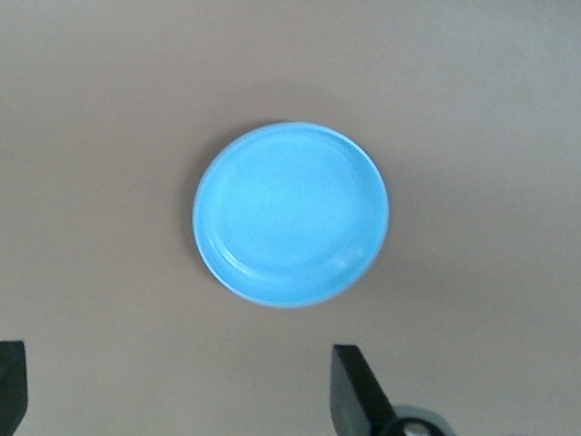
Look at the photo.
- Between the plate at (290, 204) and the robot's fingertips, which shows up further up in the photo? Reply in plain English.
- In the photo, the plate at (290, 204) appears further up.
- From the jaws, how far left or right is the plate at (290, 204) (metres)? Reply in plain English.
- The left-right offset of the plate at (290, 204) with respect to the end effector is 0.089m to the right.
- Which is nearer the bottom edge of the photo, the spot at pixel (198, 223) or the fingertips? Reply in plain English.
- The fingertips are nearer the bottom of the photo than the spot at pixel (198, 223).
